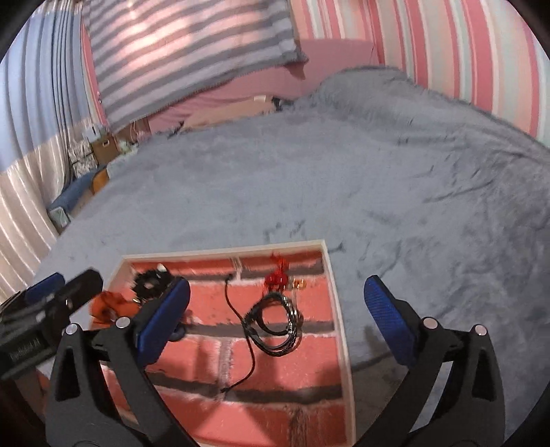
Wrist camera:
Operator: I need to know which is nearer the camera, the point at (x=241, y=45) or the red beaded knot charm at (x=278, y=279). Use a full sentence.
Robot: Measured from the camera, the closer of the point at (x=241, y=45) and the red beaded knot charm at (x=278, y=279) is the red beaded knot charm at (x=278, y=279).
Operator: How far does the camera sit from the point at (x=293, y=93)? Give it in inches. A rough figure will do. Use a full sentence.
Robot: The depth of the point at (x=293, y=93) is 55 in.
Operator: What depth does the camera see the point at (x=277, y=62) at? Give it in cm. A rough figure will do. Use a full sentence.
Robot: The point at (x=277, y=62) sits 126 cm from the camera.
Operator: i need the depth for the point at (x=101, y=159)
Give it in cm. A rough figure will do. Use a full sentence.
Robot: The point at (x=101, y=159) lies at roughly 144 cm from the camera.
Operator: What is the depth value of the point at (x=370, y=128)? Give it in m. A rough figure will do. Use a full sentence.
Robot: The point at (x=370, y=128) appears at a camera distance of 0.67 m.
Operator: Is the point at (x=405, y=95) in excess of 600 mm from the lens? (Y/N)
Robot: Y
